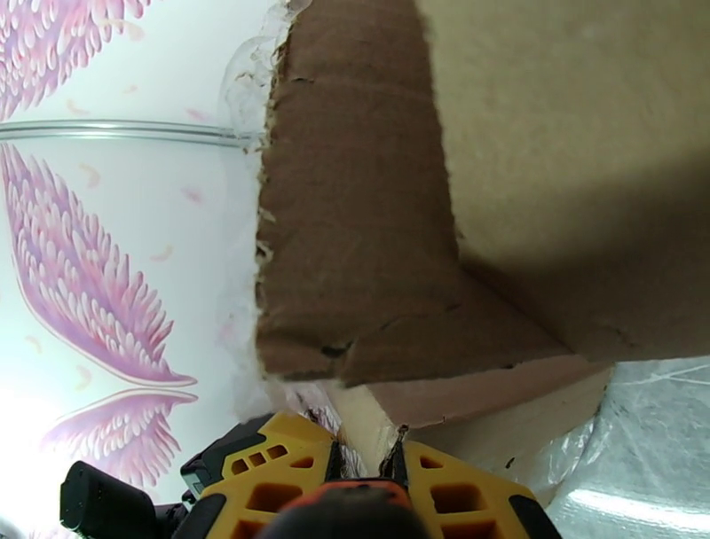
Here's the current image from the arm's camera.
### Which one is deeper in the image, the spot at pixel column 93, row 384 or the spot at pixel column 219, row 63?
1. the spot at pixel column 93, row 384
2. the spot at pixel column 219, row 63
1

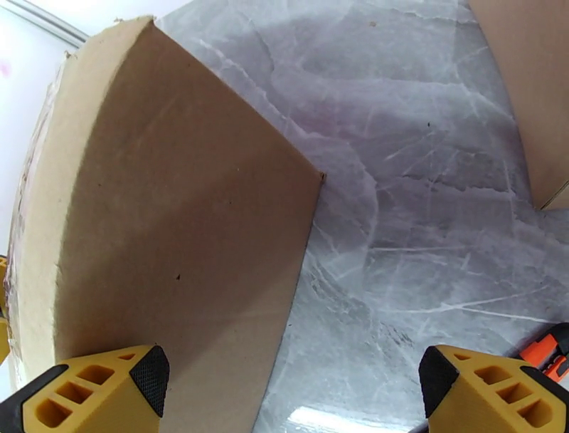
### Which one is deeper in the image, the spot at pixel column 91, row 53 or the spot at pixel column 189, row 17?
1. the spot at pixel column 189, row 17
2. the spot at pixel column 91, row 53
1

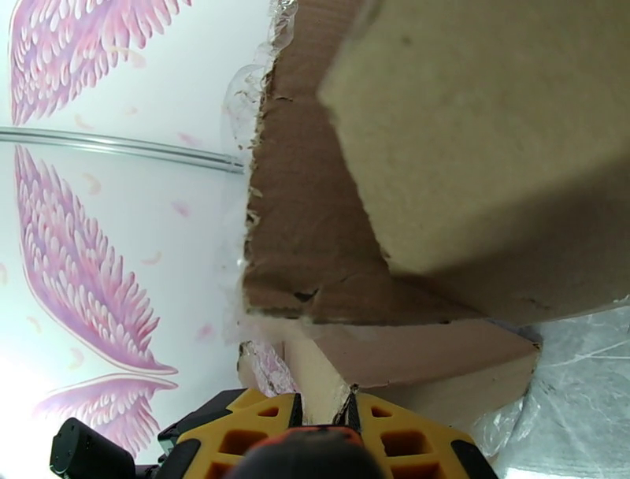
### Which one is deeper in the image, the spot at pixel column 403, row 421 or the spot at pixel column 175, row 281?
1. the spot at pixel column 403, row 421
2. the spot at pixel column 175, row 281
2

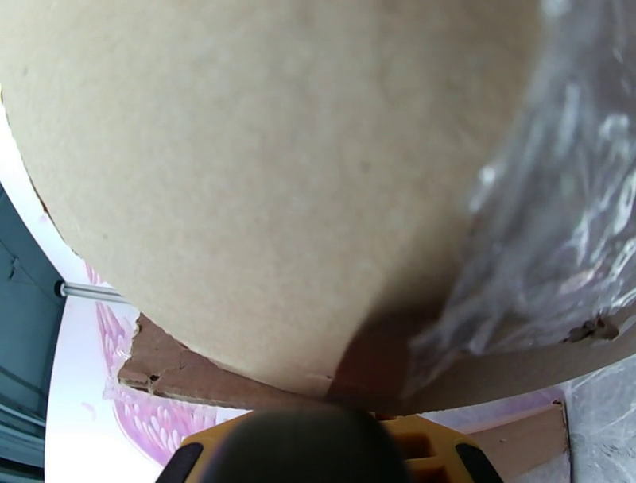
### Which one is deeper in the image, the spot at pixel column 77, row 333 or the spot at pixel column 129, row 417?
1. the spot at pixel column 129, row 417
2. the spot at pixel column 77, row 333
2

